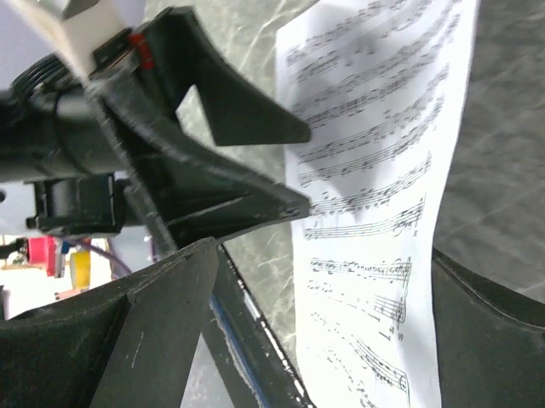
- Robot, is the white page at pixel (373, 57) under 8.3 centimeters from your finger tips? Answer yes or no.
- No.
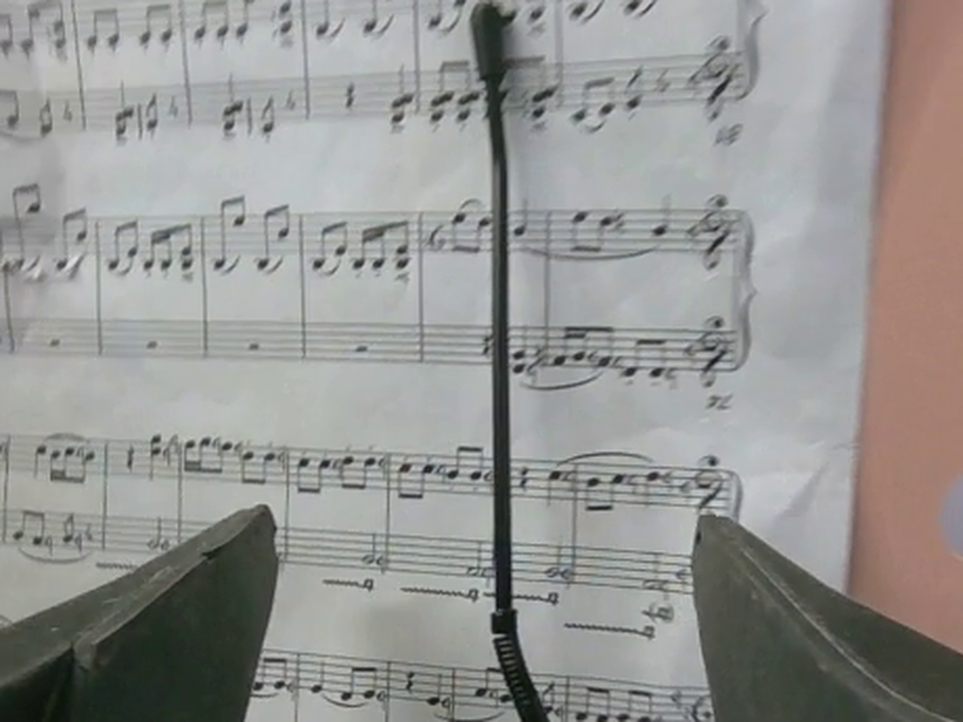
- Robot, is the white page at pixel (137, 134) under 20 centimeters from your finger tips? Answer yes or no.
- Yes.
